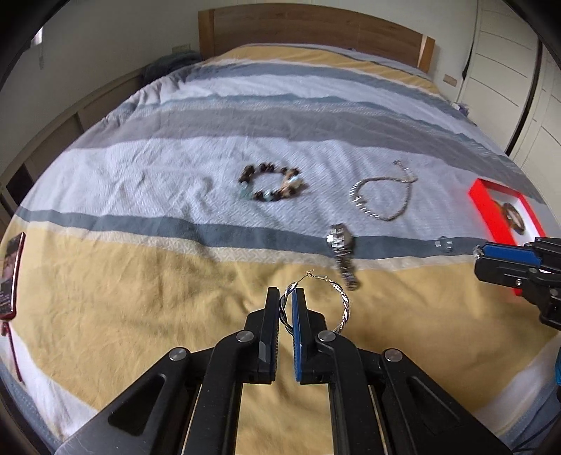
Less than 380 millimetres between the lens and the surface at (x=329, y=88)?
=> no
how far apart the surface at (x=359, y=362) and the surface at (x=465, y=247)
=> 232 millimetres
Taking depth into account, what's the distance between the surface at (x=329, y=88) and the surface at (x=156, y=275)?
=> 654 millimetres
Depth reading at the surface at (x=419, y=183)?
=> 256 millimetres
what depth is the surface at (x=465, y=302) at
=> 155 millimetres
